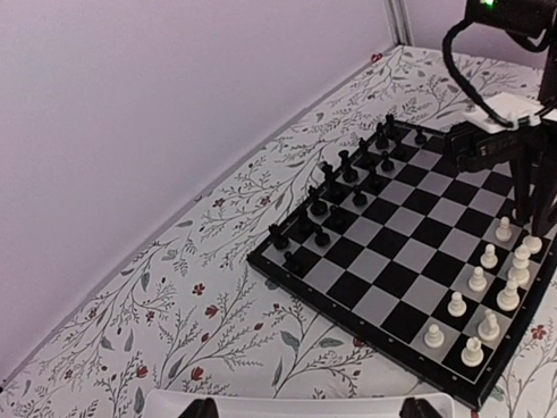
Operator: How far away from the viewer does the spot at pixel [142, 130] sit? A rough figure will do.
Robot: Roughly 20 in from the viewpoint.
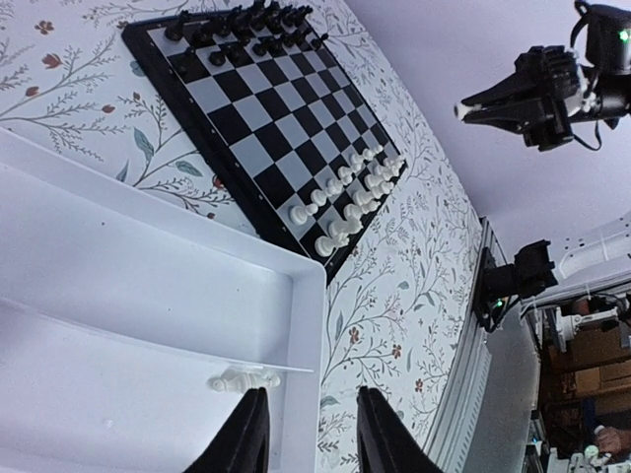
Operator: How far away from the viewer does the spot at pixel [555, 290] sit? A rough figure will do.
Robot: Roughly 29 in from the viewpoint.
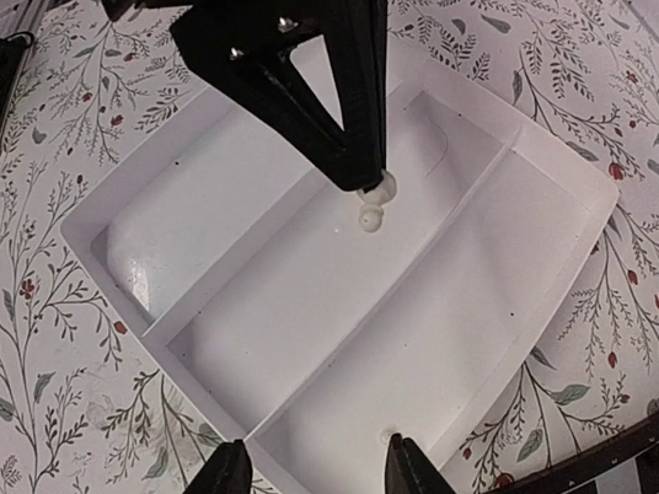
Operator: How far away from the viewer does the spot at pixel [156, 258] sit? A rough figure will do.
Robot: Roughly 10 in from the viewpoint.
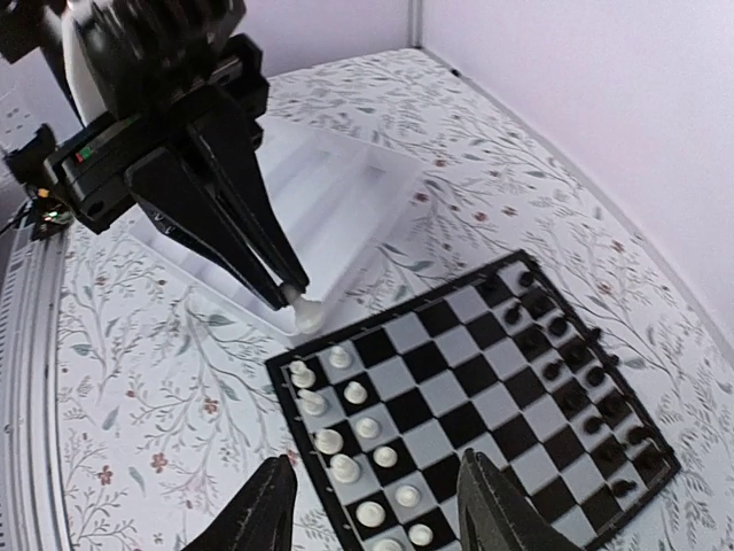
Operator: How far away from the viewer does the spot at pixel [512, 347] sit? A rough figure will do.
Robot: Roughly 13 in from the viewpoint.
